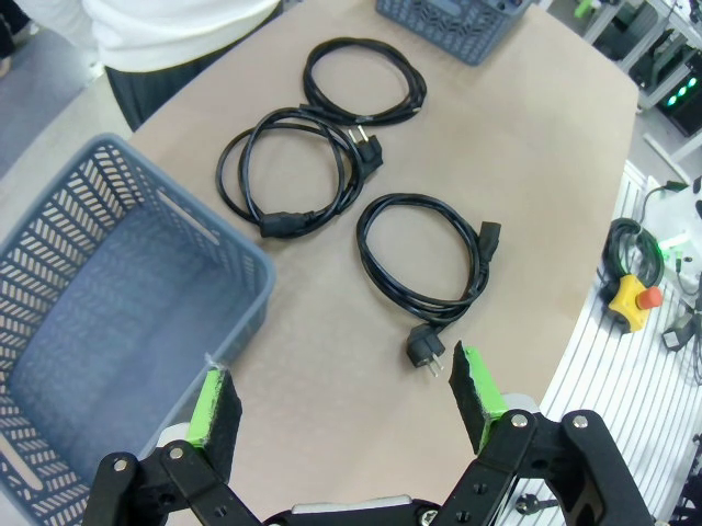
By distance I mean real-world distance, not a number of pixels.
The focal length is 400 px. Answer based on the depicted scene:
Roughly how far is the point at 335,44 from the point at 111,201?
37.0cm

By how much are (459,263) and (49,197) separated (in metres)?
0.431

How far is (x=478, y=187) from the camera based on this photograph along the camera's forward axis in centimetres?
48.6

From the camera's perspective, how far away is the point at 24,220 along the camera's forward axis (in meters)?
0.260

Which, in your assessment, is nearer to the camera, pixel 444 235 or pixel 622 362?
pixel 444 235

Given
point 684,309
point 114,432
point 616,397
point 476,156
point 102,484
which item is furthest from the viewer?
point 684,309

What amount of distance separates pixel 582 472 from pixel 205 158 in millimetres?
467

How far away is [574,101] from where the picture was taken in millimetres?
581

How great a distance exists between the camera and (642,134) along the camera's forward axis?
73.57 inches

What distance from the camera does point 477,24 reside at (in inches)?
18.79

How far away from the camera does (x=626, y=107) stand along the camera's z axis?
0.615m

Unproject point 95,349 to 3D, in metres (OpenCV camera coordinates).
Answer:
(-0.271, 0.084, 0.355)

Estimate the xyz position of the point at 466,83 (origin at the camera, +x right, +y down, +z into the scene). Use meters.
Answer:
(0.173, -0.281, 0.542)

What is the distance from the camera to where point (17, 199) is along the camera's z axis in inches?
46.42

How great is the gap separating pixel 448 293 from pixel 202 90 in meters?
0.407

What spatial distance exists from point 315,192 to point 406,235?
0.115 meters

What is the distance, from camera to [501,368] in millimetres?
420

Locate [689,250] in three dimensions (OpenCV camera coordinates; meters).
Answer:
(0.704, -0.039, 0.618)

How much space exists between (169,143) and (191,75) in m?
0.152

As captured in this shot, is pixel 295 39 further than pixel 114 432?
Yes

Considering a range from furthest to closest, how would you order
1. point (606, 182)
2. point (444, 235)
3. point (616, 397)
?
point (616, 397) → point (606, 182) → point (444, 235)

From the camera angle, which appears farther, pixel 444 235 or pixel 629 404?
pixel 629 404

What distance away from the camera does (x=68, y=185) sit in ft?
0.954
